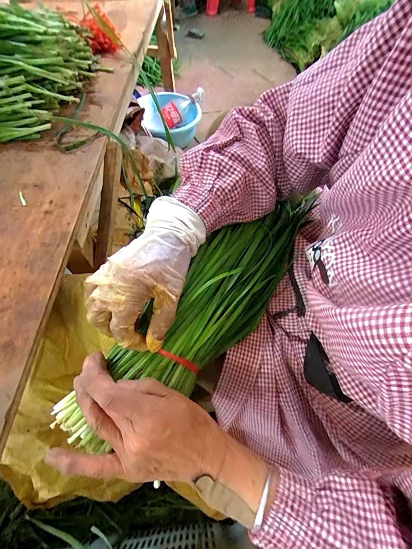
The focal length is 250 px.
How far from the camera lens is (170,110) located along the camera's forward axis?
1.057m

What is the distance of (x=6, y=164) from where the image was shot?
0.372 meters

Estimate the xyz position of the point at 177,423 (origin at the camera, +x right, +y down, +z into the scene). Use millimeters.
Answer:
(-23, 120, 200)

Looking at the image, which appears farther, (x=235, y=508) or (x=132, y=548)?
(x=132, y=548)

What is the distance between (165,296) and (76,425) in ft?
0.439

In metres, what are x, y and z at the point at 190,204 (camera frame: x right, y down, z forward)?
(-0.016, -0.072, 0.255)

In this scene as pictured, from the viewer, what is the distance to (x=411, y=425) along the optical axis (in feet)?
0.522

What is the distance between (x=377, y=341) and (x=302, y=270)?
7.75 inches

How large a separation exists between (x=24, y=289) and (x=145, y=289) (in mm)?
165

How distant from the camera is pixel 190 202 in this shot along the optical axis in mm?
255

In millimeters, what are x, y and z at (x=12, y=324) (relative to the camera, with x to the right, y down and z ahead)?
(-204, 53, 262)

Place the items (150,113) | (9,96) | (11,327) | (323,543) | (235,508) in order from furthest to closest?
(150,113) → (9,96) → (11,327) → (235,508) → (323,543)

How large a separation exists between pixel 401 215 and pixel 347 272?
0.194 feet

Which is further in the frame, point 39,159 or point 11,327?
point 39,159

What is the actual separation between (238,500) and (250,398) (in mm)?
119

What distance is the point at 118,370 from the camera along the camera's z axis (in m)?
0.235

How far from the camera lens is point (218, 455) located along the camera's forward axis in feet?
0.697

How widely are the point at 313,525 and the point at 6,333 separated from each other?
322 mm

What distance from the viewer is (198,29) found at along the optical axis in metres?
1.647

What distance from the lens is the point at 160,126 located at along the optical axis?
3.463 ft

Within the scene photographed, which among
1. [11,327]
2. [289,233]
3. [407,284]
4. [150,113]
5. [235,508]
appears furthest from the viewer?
[150,113]

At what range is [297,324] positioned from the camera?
31.5 centimetres

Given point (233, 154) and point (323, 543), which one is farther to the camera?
point (233, 154)
